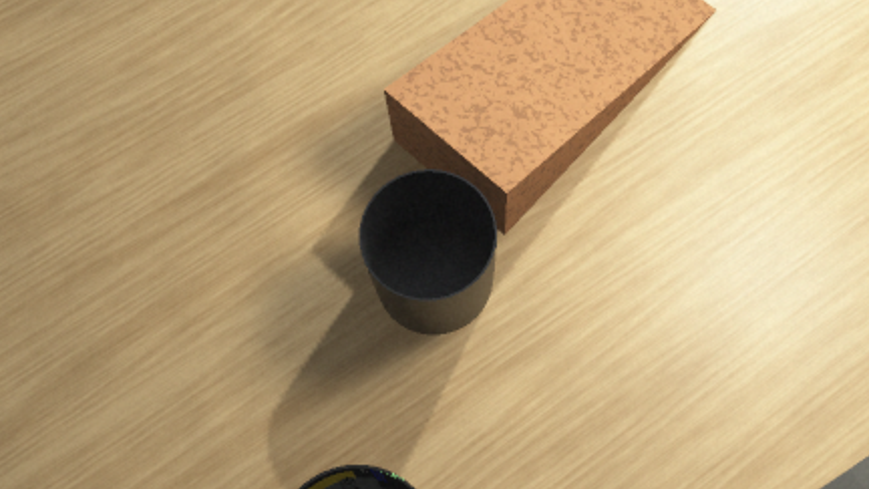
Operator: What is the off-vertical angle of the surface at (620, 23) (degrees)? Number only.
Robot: 71
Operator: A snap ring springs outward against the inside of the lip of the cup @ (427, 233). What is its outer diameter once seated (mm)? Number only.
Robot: 64
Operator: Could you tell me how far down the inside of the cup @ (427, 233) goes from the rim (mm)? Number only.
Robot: 72
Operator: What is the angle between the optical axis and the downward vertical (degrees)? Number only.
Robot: 18
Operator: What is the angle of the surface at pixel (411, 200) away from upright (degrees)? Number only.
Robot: 1
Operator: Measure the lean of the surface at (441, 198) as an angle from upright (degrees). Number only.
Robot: 1
